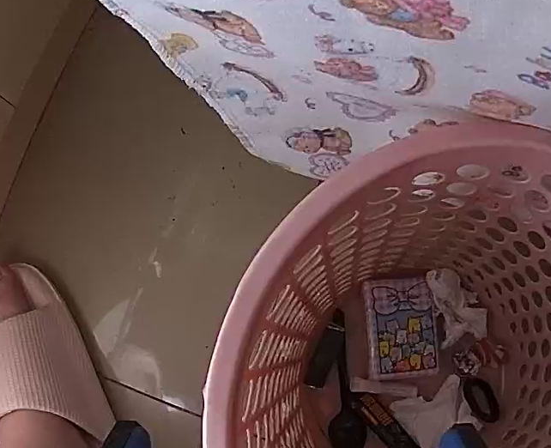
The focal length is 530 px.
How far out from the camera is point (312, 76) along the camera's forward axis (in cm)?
20.2

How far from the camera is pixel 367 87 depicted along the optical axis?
7.91 inches

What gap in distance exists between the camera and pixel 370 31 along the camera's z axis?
5.78 inches

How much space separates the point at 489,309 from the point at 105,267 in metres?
0.306

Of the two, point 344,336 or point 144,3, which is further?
point 344,336

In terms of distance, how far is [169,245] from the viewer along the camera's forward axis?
16.14 inches

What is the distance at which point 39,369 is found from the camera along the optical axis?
0.338 meters

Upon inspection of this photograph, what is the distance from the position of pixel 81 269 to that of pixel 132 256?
0.046 metres

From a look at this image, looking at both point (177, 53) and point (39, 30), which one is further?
point (39, 30)

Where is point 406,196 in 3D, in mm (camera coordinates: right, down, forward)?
(58, -13, 232)

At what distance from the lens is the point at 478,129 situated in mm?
197

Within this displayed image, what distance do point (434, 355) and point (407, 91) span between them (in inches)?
9.24

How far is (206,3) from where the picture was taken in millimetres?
156

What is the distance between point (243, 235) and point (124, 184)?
0.352 feet

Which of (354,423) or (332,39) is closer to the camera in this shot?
(332,39)

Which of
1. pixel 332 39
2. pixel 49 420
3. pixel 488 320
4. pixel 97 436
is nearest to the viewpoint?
pixel 332 39

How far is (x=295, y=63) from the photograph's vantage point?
19.2 cm

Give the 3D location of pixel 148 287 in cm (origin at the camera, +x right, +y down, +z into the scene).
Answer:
(-10.0, 4.9, 40.5)

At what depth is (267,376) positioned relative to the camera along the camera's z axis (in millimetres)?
248

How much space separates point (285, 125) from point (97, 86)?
23.5 centimetres

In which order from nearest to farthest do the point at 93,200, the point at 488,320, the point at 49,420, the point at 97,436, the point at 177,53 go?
the point at 177,53
the point at 49,420
the point at 97,436
the point at 488,320
the point at 93,200

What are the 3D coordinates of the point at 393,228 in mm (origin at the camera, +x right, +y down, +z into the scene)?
(62, 2, 276)

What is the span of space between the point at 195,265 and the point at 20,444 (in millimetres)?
188
